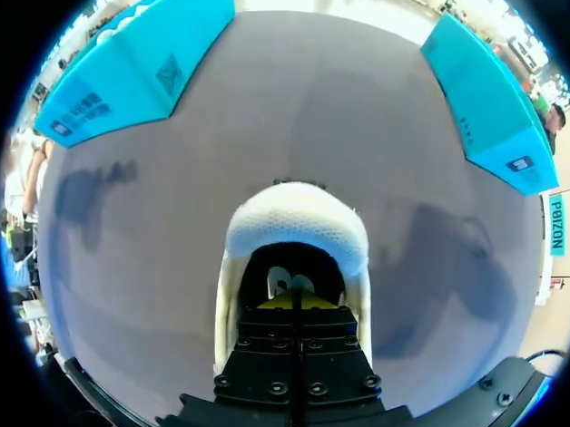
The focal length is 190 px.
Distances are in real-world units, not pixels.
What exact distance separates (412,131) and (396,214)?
0.11m

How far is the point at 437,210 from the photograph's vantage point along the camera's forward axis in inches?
6.59

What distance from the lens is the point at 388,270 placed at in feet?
0.52

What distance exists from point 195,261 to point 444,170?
0.30 m

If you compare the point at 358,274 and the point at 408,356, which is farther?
the point at 408,356

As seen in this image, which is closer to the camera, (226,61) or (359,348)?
(359,348)

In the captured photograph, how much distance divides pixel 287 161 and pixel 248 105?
0.272 ft

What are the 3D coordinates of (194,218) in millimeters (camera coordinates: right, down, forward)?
(-85, 4, 165)

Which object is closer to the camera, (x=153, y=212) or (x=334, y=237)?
(x=334, y=237)

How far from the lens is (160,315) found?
150mm

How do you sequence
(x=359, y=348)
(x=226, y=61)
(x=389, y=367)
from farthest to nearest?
(x=226, y=61), (x=389, y=367), (x=359, y=348)

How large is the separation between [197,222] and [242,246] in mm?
116

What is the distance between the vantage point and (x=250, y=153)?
174mm

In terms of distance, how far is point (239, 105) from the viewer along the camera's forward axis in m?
0.18

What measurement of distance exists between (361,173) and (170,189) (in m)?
0.19

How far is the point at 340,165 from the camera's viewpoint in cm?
17.3

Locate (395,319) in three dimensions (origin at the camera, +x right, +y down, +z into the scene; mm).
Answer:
(112, 110, 151)

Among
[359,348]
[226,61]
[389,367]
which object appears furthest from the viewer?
[226,61]

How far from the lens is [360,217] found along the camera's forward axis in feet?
0.54

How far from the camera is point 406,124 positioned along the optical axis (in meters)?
0.18

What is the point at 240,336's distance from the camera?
69mm

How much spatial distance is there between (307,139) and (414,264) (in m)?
0.17

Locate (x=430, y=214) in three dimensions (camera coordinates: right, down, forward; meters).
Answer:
(0.160, 0.000, 0.167)
